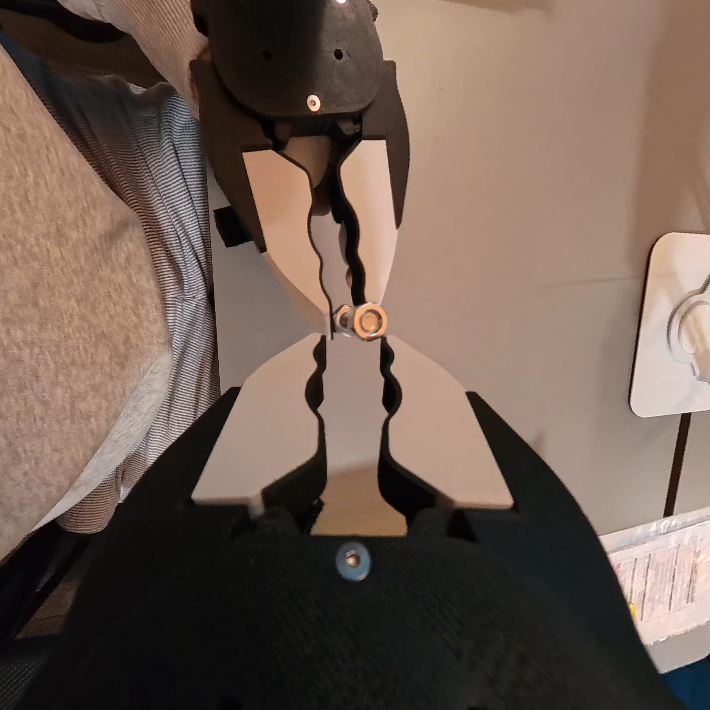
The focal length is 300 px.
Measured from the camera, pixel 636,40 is 30.6 centimeters away.
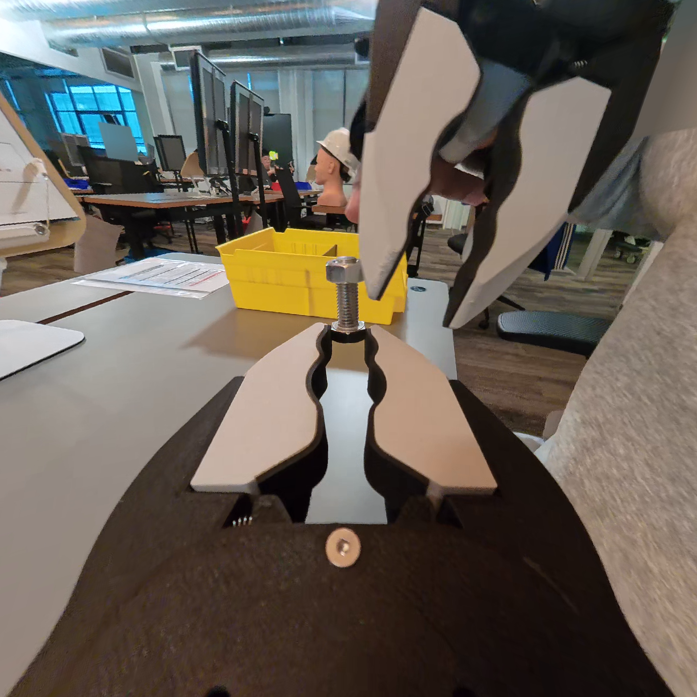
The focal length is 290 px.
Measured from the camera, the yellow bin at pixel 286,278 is 45.1 centimeters away.
